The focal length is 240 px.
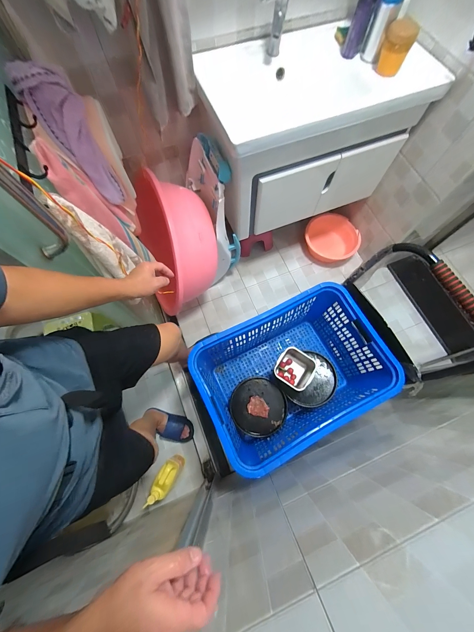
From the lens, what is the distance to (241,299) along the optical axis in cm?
141.0

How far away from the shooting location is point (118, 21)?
646 millimetres

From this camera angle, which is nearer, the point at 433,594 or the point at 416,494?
the point at 433,594

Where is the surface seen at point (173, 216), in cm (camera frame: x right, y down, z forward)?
(-24.9, -39.0, 95.2)

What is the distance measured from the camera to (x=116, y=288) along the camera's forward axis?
535 millimetres

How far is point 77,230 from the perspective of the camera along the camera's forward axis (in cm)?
53.0

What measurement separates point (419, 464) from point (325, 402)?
0.40m

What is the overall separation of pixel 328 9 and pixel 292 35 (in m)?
0.17

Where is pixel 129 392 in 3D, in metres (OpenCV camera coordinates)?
(-0.573, 0.410, 1.283)

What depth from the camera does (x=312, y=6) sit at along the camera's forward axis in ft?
2.83

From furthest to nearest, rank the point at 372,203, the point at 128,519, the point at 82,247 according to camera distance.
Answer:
the point at 372,203, the point at 128,519, the point at 82,247

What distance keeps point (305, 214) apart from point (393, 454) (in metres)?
1.03

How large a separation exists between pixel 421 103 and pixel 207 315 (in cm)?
123.4

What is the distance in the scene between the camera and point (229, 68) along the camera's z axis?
0.90m

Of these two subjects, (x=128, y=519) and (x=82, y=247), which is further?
(x=128, y=519)

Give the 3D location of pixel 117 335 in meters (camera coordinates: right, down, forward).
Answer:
(-0.313, 0.053, 0.632)

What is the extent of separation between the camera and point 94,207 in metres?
0.67

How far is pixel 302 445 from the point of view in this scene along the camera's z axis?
0.73 meters

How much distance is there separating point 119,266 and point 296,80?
0.97 meters

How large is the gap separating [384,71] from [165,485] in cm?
177.7

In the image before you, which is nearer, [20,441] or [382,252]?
[20,441]

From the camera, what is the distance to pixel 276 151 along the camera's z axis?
78.3 centimetres

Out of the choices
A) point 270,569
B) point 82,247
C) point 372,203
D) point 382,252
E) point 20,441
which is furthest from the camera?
point 372,203
